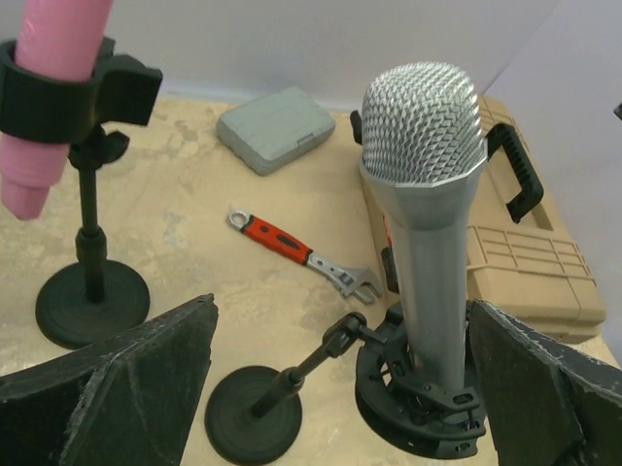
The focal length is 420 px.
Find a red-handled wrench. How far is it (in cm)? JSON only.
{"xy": [349, 279], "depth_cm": 63.6}
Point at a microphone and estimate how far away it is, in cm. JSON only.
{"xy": [424, 145], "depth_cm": 14.3}
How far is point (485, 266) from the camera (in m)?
0.468
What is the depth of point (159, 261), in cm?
53.6
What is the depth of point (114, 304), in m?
0.470
